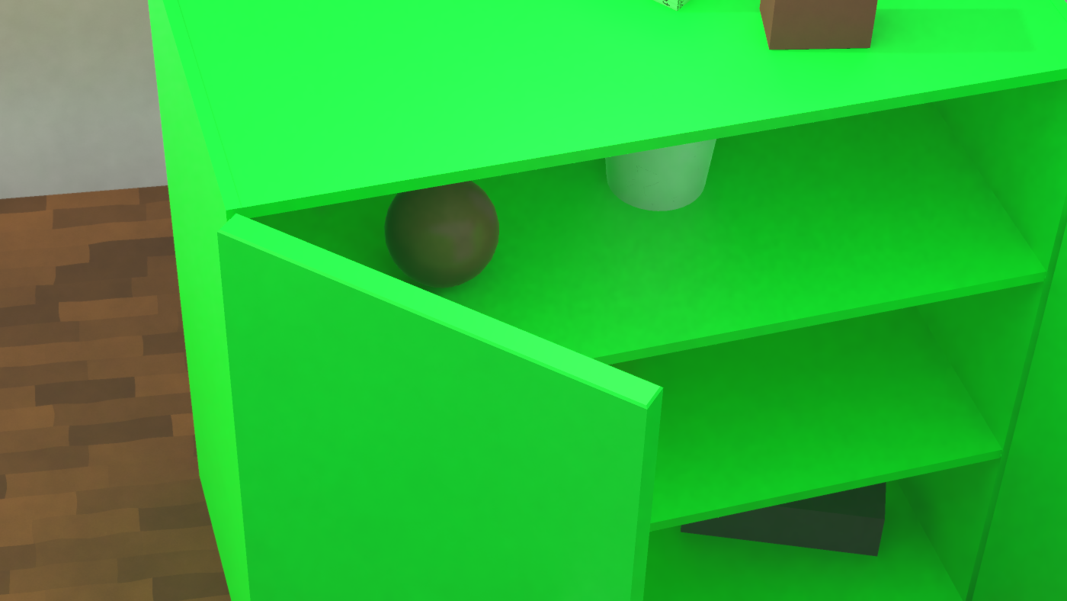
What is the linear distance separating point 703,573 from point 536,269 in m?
0.29

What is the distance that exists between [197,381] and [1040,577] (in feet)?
1.57

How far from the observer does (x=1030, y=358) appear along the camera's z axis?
1194 mm

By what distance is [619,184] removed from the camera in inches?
46.28

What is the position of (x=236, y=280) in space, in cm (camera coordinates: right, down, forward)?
(-12.7, -0.9, 97.2)

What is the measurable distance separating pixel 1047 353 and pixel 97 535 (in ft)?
1.87

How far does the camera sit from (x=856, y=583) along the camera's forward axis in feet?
4.40

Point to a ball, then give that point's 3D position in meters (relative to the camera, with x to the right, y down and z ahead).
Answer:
[442, 233], at (-0.044, -0.032, 1.090)

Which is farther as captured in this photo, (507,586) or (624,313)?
(624,313)

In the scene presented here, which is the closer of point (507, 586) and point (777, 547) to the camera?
point (507, 586)

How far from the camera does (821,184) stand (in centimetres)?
119.6

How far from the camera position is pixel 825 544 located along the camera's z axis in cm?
135.6

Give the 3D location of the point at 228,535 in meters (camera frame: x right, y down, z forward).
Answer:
(-0.170, 0.131, 1.264)

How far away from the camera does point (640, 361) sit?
1284mm

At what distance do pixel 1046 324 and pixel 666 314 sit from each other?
0.20 metres

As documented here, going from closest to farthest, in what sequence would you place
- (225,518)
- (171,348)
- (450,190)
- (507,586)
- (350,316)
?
(350,316) < (507,586) < (450,190) < (225,518) < (171,348)

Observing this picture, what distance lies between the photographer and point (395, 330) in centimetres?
93.9

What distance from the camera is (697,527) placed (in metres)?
1.36
